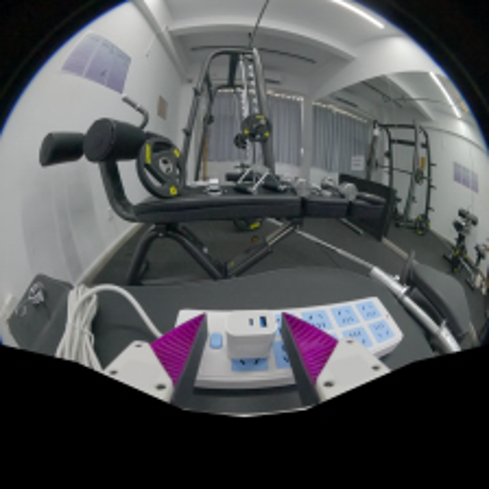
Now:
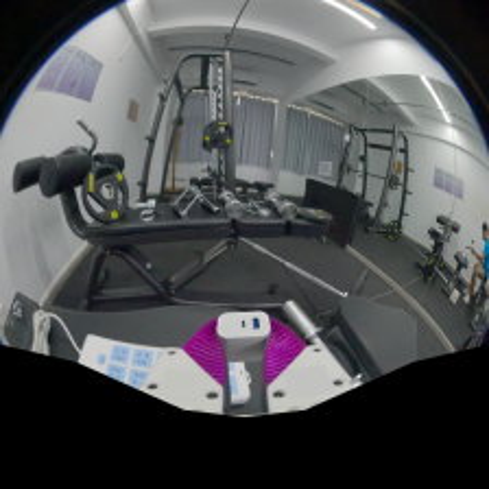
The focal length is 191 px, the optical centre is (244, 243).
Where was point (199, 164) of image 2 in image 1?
[231, 162]
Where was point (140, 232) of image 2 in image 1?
[209, 206]
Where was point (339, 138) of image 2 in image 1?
[363, 135]
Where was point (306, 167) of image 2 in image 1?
[335, 164]
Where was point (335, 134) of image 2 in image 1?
[359, 131]
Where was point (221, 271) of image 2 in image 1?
[270, 262]
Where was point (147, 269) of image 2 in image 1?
[204, 253]
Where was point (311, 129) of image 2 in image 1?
[337, 126]
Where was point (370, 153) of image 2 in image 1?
[394, 149]
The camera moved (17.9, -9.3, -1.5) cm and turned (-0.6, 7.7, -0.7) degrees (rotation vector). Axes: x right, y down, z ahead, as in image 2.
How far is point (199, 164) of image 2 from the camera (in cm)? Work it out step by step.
In image 1: (231, 162)
Lens distortion: too large to triangulate
Depth by eye ~ 387.6 cm
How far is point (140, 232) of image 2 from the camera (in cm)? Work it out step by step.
In image 1: (209, 206)
Lens distortion: too large to triangulate
Depth by eye ~ 63.0 cm
